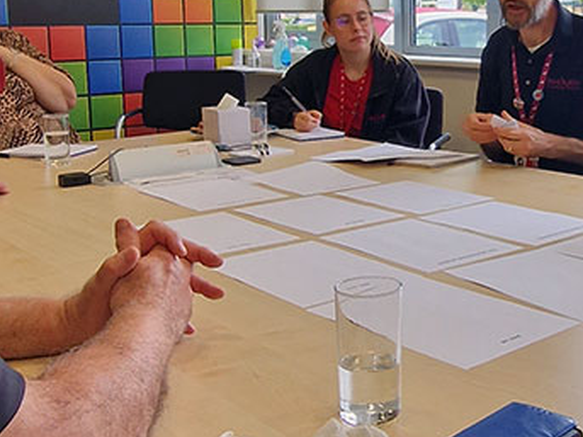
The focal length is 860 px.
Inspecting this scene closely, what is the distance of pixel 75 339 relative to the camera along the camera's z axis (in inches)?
45.9

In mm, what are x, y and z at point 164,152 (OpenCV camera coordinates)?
(-347, -186, 2391)

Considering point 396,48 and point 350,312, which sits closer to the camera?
point 350,312

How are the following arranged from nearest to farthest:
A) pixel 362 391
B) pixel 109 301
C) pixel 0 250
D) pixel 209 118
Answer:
pixel 362 391 → pixel 109 301 → pixel 0 250 → pixel 209 118

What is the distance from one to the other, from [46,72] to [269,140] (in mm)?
918

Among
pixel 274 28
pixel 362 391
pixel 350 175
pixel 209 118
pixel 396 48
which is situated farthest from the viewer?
pixel 274 28

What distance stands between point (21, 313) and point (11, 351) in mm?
53

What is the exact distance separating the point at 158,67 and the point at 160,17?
0.31m

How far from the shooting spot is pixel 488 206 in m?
1.86

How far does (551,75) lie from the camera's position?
268 centimetres

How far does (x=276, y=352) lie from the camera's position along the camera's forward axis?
112 centimetres

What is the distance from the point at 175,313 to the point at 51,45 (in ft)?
13.7

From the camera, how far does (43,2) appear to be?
4.91 metres

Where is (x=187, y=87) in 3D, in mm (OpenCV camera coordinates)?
(-500, -640, 4186)

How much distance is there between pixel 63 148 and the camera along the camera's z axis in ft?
8.43

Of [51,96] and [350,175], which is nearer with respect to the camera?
[350,175]

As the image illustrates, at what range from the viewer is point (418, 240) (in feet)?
5.24

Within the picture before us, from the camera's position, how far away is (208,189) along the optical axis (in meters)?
2.17

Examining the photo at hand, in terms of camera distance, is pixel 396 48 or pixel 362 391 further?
pixel 396 48

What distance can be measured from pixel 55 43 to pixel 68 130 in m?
2.61

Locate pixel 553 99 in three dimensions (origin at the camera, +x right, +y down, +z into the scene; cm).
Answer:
(84, -38, 268)

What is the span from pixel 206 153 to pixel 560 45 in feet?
3.89

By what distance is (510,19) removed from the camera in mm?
2730
